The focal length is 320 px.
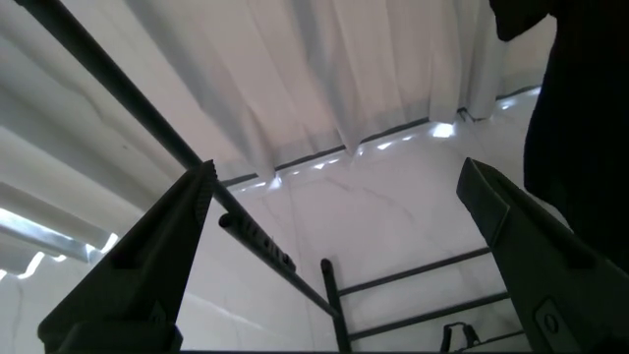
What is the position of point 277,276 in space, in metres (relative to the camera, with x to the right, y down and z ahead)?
(-0.129, 0.367, 1.191)

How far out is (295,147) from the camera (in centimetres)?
141.0

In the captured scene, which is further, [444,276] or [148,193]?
[148,193]

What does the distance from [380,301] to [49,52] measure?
125.2 cm

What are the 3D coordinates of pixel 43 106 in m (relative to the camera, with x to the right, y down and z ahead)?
(-0.877, -0.234, 1.030)

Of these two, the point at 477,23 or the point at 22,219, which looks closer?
the point at 477,23

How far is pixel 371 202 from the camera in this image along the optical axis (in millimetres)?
1258

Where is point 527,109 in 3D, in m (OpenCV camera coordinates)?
(0.871, -0.279, 1.282)

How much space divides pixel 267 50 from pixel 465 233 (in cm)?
89.9

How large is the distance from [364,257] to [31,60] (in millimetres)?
1200

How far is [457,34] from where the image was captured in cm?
103.7

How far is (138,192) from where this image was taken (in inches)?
53.98

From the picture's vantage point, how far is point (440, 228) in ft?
3.677

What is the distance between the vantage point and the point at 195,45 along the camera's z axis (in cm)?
96.6

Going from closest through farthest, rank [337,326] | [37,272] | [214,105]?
[337,326] < [214,105] < [37,272]

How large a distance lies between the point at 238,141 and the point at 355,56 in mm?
550

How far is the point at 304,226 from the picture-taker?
4.199 ft

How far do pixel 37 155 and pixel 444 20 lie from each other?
1.419 m

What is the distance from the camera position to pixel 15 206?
1.211 m

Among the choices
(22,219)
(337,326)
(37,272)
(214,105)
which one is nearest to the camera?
(337,326)

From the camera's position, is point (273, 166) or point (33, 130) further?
point (273, 166)

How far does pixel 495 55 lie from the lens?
108.0cm

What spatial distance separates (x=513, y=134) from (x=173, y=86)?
1.265 meters
